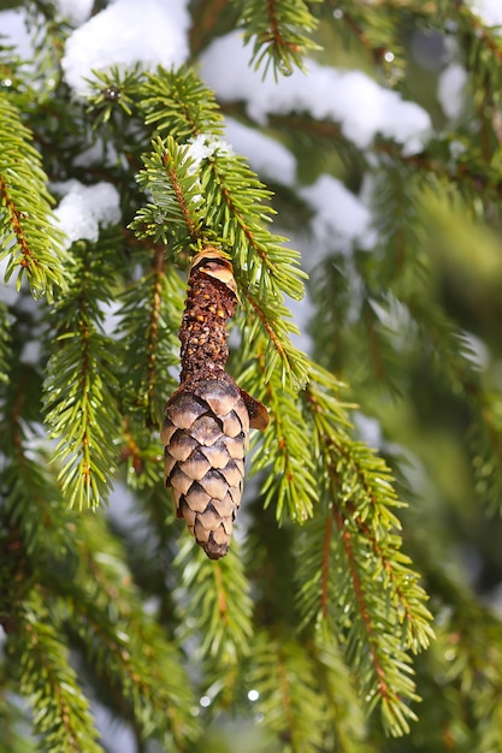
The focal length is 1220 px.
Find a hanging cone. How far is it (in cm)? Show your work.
Location: (208, 411)
Edge pixels: (208, 556), (211, 248)
Apparent size = sqrt((211 - 208)^2 + (556 - 248)^2) = 308 px
Real size ≈ 10.8 cm
Depth = focal length * real size / apparent size = 1220 * 10.8 / 308 = 42.8 cm
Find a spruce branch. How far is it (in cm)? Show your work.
Location: (364, 565)
Edge pixels: (324, 374), (400, 731)
Apparent size = sqrt((400 - 324)^2 + (731 - 374)^2) = 365 px
Real size ≈ 14.8 cm
Depth = focal length * real size / apparent size = 1220 * 14.8 / 365 = 49.5 cm
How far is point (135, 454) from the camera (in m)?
0.50
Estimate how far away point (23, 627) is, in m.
0.55
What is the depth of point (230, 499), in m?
0.43
